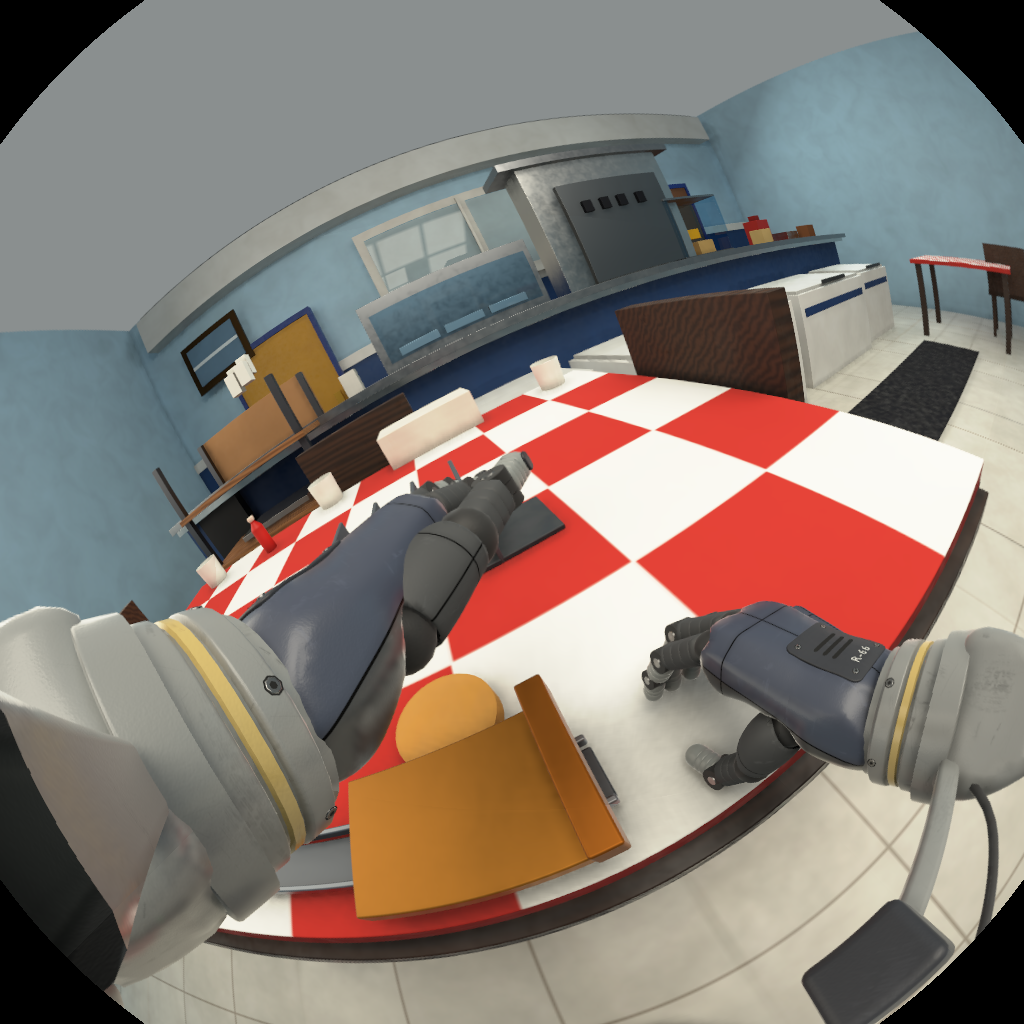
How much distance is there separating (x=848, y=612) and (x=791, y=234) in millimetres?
4750

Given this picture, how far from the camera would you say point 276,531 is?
167.5cm

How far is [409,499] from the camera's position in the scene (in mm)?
133

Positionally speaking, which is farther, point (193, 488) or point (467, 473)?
point (193, 488)

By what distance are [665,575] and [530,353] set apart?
86.08 inches

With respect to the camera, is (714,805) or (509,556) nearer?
(714,805)

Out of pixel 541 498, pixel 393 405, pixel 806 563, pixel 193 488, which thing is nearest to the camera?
pixel 806 563

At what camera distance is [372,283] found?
3.495 m

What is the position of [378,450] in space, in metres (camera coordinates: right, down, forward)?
(-0.518, -0.239, 1.400)

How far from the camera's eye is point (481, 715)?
0.272m

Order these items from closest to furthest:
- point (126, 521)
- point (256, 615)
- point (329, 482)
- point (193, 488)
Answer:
point (256, 615)
point (329, 482)
point (126, 521)
point (193, 488)

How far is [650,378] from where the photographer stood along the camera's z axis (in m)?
0.864

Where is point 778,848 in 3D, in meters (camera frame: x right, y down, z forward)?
(0.588, 0.742, 0.447)

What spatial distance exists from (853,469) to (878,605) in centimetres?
20.4

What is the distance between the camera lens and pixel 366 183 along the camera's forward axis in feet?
9.180

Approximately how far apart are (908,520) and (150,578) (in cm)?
415.4

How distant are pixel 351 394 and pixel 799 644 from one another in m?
2.671

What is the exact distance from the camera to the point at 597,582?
374mm

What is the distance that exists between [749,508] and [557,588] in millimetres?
228

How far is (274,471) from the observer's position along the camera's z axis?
205.8 cm

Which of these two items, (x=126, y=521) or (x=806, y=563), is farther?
(x=126, y=521)

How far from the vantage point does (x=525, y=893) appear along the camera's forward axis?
150 mm

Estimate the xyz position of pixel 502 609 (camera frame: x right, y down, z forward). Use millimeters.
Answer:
(-10, 105, 400)
